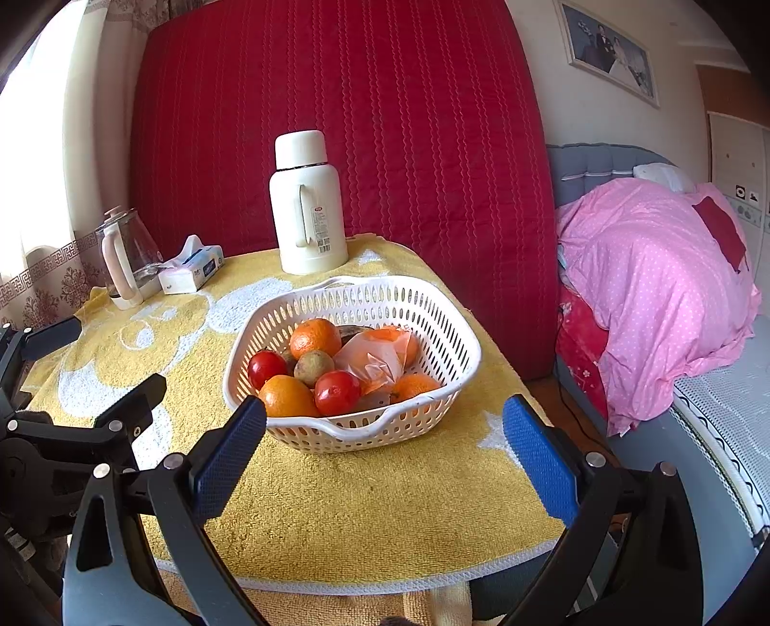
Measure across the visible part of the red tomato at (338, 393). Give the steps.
Actual size ≈ 2.7 cm
Endpoints: (314, 393), (360, 393)
Size in pixels = 360 - 314 = 46 px
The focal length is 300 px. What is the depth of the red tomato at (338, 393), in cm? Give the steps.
Distance = focal length * actual size / size in pixels = 300 * 2.7 / 46 = 17.6 cm
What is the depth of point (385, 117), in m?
0.878
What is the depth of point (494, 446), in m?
0.189
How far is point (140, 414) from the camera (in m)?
0.099
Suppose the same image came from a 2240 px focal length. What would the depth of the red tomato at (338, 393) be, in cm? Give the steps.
Distance = focal length * actual size / size in pixels = 2240 * 2.7 / 46 = 131.5 cm
